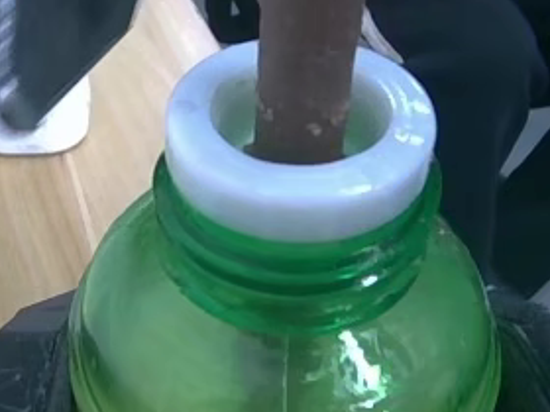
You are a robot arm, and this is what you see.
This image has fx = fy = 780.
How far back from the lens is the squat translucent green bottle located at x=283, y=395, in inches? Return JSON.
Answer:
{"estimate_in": 2.5}
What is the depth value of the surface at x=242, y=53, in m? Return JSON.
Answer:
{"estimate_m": 0.068}
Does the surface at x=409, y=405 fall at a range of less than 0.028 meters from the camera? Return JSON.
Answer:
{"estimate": false}
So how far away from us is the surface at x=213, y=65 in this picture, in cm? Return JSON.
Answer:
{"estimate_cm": 6.7}
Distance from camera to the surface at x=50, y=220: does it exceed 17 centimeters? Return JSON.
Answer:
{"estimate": true}
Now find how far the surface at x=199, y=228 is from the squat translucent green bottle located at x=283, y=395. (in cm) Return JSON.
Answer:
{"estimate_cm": 1.5}
